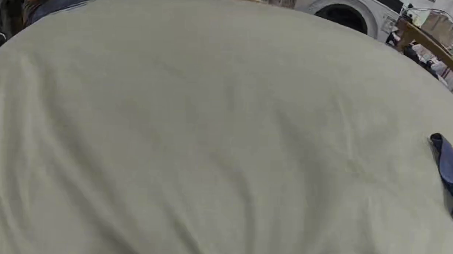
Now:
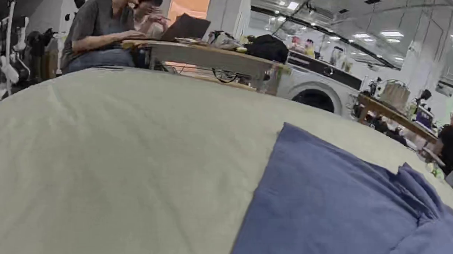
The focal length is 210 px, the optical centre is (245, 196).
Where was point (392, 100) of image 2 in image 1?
[437, 32]
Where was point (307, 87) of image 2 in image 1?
[334, 1]
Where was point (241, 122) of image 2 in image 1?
[228, 51]
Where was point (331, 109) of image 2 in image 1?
[363, 29]
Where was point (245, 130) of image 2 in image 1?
[232, 70]
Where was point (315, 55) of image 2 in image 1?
out of view
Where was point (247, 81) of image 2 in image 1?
out of view
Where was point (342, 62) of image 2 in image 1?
out of view
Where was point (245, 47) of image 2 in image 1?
out of view
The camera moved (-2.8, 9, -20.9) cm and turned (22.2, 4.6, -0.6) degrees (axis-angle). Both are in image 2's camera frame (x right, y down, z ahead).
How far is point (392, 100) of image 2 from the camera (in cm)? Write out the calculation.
Same point in image 1: (437, 32)
Lens distortion: too large to triangulate
Depth ≈ 129.6 cm
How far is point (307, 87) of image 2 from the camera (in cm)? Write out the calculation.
Same point in image 1: (334, 1)
Lens distortion: too large to triangulate
Depth ≈ 127.0 cm
